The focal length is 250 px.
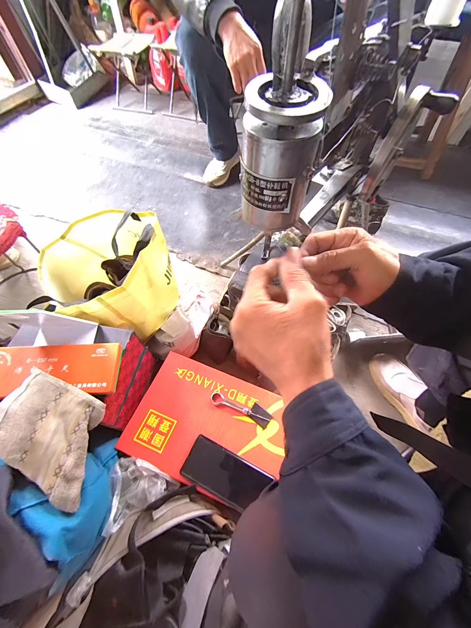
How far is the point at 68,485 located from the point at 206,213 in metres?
0.92

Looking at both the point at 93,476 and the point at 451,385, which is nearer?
the point at 93,476

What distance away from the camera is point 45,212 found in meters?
0.95

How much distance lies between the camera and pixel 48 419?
0.37 meters

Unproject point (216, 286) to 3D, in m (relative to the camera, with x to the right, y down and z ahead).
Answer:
(-0.062, -0.093, 0.839)

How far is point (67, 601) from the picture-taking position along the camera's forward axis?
352 millimetres

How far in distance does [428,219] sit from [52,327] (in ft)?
4.20

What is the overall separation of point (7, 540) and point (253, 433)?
0.38 m

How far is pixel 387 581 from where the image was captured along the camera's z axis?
5.18 inches

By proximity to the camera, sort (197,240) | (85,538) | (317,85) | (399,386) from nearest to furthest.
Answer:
1. (317,85)
2. (85,538)
3. (399,386)
4. (197,240)

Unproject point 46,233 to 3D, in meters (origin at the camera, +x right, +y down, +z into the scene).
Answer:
(-0.692, -0.296, 0.919)

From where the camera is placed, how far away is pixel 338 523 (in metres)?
0.15

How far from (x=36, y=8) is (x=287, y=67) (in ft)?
5.82

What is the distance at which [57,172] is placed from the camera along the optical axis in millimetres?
1059

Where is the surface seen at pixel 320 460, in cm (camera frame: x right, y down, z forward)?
(6.2, 10.7, 18.2)

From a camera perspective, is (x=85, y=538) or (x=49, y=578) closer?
(x=49, y=578)

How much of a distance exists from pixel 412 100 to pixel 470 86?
115.1cm

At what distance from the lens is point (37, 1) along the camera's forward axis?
1102 millimetres

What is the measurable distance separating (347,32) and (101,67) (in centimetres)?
175.6

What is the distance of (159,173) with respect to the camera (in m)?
1.12

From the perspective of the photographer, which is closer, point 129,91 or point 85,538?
point 85,538

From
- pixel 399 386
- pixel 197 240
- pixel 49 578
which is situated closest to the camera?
pixel 49 578

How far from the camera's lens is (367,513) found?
5.94 inches
